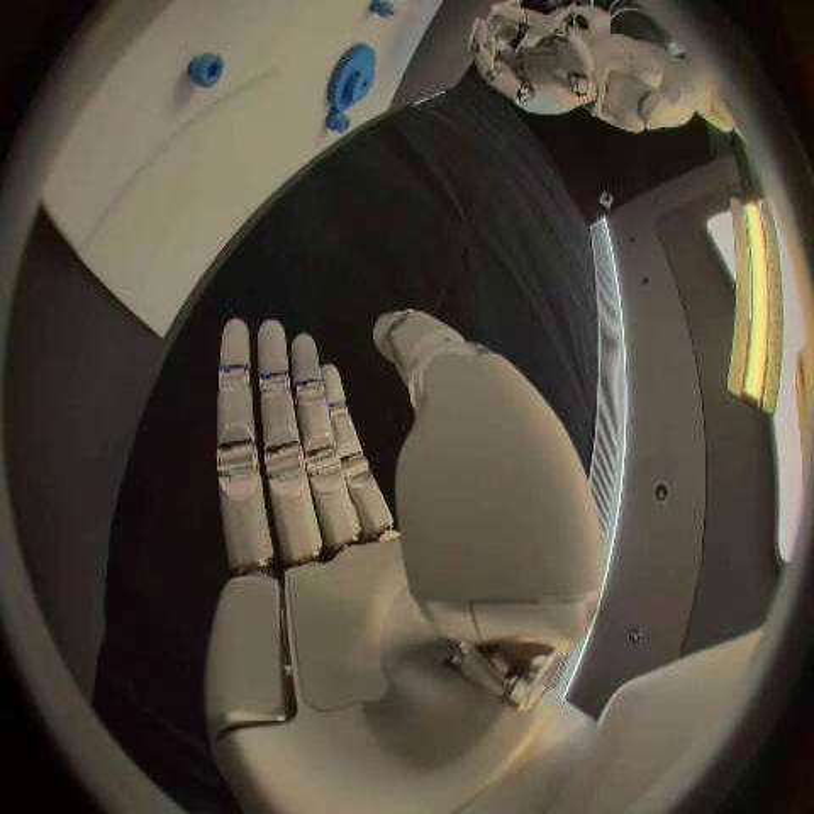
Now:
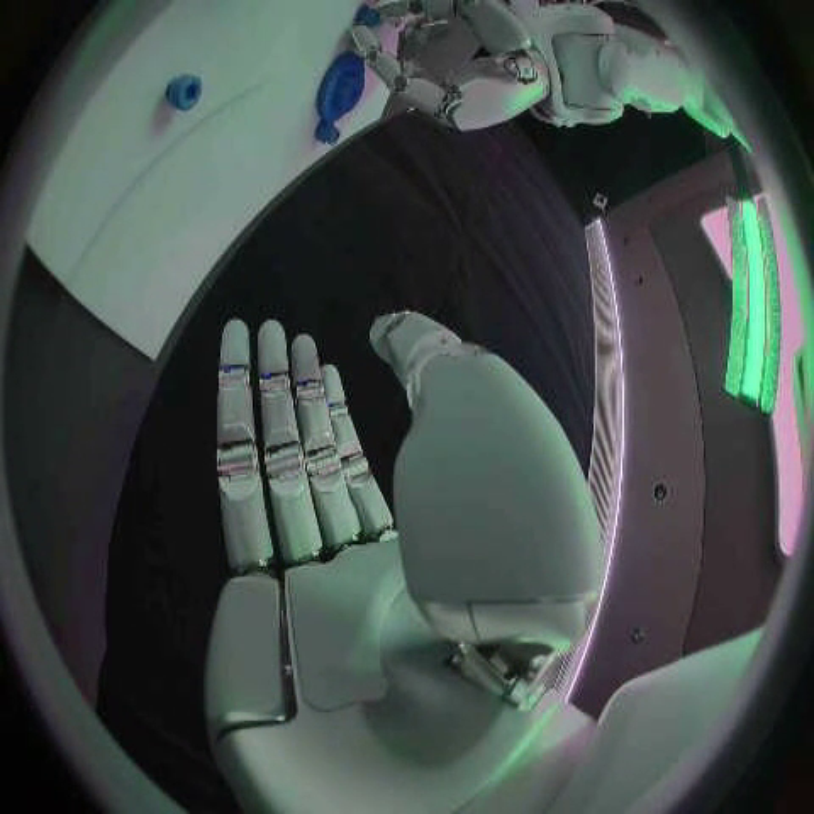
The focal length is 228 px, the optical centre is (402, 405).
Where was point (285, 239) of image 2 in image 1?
[292, 227]
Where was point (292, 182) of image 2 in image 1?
[300, 170]
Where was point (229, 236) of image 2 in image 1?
[237, 222]
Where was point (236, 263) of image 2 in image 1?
[243, 249]
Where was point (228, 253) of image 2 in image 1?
[235, 238]
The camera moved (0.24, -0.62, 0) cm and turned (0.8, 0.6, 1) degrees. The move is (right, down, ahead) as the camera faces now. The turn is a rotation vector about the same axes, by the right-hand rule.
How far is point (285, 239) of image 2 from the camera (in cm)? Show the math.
Same point in image 1: (292, 227)
Lens distortion: too large to triangulate
Estimated depth ≈ 19.3 cm
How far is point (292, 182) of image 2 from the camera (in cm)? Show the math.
Same point in image 1: (300, 170)
Lens distortion: too large to triangulate
Estimated depth ≈ 18.2 cm
